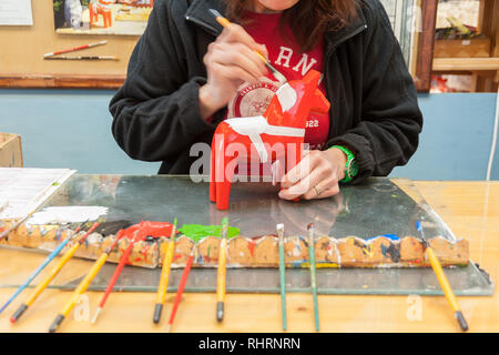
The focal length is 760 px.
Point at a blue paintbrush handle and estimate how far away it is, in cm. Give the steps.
Position in the image: (314, 282)
Edges: (311, 242), (317, 331)
Span in the image = √((317 − 311)² + (331 − 242)²) = 89 px
Physical span ≈ 9.7 cm
Distance from the camera = focal length × physical span ÷ span in the image = 760 × 9.7 ÷ 89 = 82.8 cm
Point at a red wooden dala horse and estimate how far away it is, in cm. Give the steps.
Position in the image: (265, 134)
Edges: (210, 183), (319, 77)
Span in the image = √((319 − 210)² + (183 − 77)²) = 152 px
Physical span ≈ 19.8 cm
Distance from the camera = focal length × physical span ÷ span in the image = 760 × 19.8 ÷ 152 = 99.0 cm
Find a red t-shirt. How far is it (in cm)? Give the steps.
Position in the image: (286, 67)
Edges: (261, 13), (309, 148)
Span in the image = √((309 − 261)² + (148 − 13)²) = 143 px
Physical span ≈ 22.1 cm
Distance from the camera = focal length × physical span ÷ span in the image = 760 × 22.1 ÷ 143 = 117.5 cm
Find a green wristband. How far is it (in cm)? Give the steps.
Position in the image: (348, 164)
Edges: (344, 146), (353, 179)
Span in the image = √((353 − 344)² + (179 − 146)²) = 34 px
Physical span ≈ 5.0 cm
Distance from the camera = focal length × physical span ÷ span in the image = 760 × 5.0 ÷ 34 = 111.8 cm
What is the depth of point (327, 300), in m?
0.80
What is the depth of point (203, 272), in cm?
84.0
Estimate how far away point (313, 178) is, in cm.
103.8
